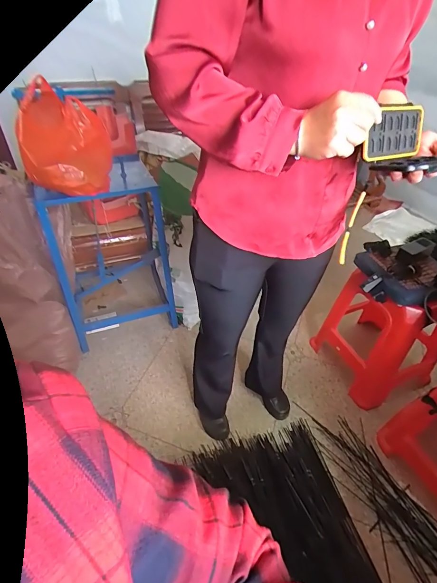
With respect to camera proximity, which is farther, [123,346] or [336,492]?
[123,346]

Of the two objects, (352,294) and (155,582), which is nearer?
(155,582)

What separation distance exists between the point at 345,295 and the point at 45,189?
1.19 metres

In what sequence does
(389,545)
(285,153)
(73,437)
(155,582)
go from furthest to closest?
(389,545)
(285,153)
(155,582)
(73,437)

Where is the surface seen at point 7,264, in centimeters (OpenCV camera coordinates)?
(-72.9, -9.4, 111.0)

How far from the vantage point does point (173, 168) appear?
1224 millimetres

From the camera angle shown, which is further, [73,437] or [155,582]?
[155,582]

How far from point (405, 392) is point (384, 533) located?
0.55m

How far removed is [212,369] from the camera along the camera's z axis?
1070 mm

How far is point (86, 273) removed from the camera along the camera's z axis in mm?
1899

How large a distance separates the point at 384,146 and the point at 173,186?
0.85 meters

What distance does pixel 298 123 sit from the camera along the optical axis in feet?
1.47

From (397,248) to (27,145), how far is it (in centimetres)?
137.4

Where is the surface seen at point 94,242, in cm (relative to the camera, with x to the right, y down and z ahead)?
(-70.7, -27.8, 183.3)

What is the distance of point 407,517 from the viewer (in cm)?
103.3

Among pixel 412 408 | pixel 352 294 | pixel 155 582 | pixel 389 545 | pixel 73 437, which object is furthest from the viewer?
pixel 352 294

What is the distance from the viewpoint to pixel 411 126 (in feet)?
1.63

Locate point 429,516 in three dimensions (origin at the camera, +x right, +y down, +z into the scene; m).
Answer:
(0.683, 0.729, 1.040)

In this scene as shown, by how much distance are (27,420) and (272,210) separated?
0.52 meters

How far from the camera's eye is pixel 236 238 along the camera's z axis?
2.111 ft

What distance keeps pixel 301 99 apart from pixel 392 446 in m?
1.20

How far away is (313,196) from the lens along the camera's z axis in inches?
22.94

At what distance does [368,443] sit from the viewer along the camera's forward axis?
48.04 inches
